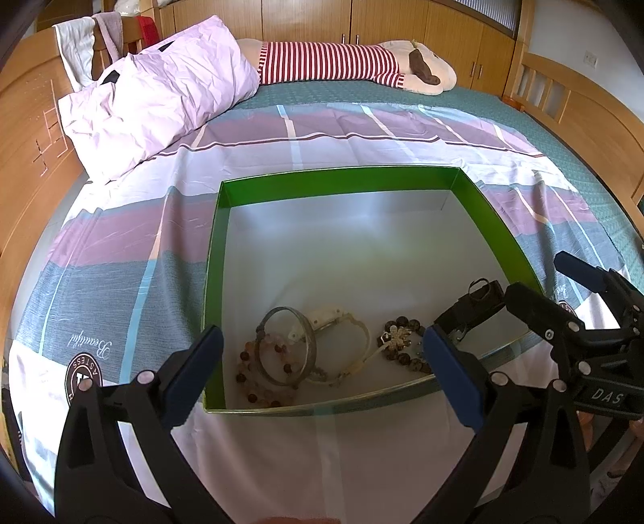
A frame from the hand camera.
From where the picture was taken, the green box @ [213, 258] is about 7 inches away.
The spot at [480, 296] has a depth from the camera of 7 inches.
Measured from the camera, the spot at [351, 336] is 8 inches away.
